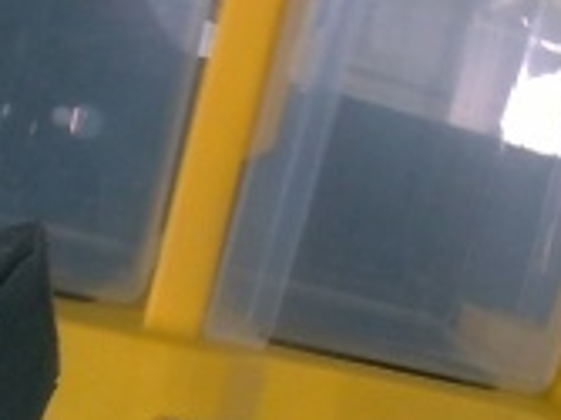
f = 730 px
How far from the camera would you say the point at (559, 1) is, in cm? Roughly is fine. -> It's about 16 cm away.
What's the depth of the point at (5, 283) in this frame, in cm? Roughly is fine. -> The point at (5, 283) sits about 8 cm away.
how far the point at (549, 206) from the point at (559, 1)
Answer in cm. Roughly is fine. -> Around 4 cm.
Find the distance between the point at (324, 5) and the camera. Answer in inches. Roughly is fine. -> About 6 in.
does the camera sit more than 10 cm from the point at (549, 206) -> Yes
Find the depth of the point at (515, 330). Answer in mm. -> It's roughly 163 mm from the lens.
